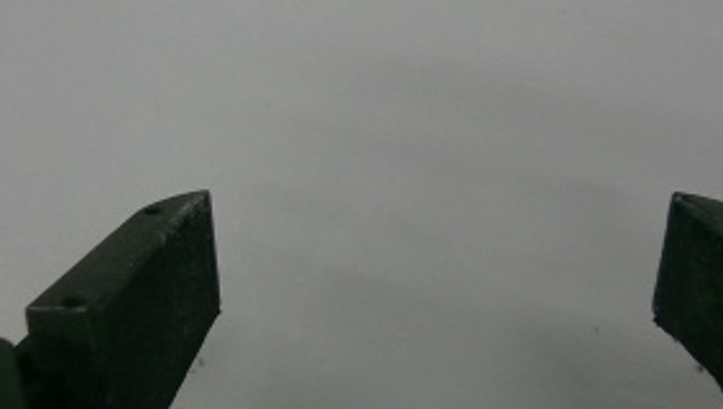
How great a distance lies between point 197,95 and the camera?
16.0 cm

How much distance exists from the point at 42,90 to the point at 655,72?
0.587 ft

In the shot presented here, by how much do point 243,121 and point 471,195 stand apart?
0.07 m

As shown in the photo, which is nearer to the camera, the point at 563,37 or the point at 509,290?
the point at 509,290

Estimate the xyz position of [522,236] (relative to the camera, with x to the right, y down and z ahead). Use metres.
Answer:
(0.039, 0.008, 0.133)

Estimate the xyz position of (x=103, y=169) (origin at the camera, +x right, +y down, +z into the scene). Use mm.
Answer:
(-67, -9, 147)

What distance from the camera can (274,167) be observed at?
14.6cm

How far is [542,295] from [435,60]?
7.7cm

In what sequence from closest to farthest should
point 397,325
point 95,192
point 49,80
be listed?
1. point 397,325
2. point 95,192
3. point 49,80

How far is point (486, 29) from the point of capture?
17.0 centimetres

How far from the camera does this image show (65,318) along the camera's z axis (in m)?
0.06

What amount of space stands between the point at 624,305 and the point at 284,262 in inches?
3.10

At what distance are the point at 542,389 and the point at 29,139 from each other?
145 mm

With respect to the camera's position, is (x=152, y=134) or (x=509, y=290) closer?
(x=509, y=290)

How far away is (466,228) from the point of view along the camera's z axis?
135mm

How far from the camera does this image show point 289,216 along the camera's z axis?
0.14 meters

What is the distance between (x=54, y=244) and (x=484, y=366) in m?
0.10

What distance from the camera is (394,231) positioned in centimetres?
13.6

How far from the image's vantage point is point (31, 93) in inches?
6.38

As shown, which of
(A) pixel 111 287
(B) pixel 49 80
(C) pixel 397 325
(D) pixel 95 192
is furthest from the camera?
(B) pixel 49 80

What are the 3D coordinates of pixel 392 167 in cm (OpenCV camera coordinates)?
(0.8, -1.0, 14.5)

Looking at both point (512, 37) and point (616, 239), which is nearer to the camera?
point (616, 239)

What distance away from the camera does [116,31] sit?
0.571 ft
